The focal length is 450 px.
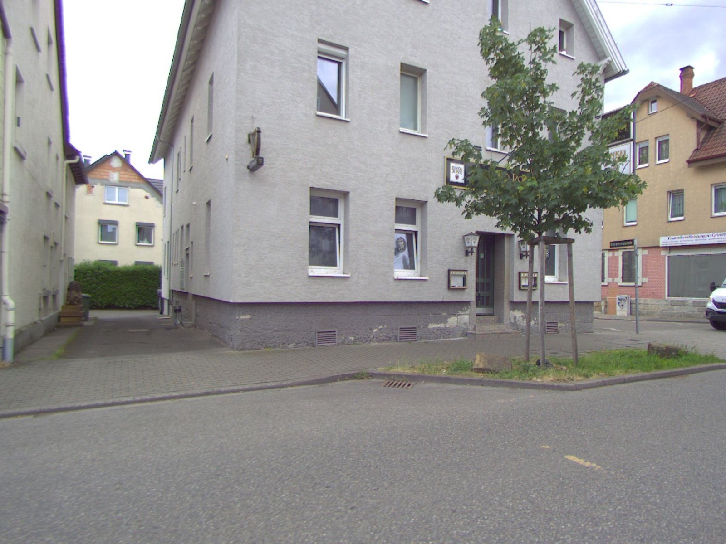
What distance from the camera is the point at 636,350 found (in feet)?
31.5

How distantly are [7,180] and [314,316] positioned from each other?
6.31 meters

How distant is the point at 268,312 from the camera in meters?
9.29

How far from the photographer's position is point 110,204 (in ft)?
112

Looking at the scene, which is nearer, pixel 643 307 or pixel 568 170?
pixel 568 170

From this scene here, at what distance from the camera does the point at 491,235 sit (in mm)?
12736

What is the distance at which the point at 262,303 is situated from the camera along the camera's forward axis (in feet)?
30.4

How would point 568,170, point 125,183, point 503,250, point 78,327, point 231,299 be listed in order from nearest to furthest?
point 568,170, point 231,299, point 503,250, point 78,327, point 125,183

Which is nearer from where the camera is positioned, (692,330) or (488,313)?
(488,313)

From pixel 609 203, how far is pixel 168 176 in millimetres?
20251

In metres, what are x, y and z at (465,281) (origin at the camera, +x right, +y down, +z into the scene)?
(2.67, 0.25, 11.61)

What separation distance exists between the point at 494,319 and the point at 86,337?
10680mm

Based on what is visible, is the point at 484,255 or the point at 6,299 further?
the point at 484,255

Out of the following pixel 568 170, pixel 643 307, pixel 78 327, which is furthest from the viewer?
pixel 643 307

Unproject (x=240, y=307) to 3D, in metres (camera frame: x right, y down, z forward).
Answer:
(-2.48, 0.68, 9.04)

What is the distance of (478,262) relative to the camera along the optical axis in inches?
519

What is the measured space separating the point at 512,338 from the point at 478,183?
4.76 metres

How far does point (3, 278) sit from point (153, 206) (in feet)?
97.4

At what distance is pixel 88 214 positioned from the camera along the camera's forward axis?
109 feet

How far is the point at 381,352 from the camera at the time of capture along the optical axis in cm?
888

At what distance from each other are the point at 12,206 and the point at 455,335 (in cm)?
996

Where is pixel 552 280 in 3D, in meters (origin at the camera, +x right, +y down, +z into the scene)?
(5.58, 0.24, 13.12)

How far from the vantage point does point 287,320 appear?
9464 mm
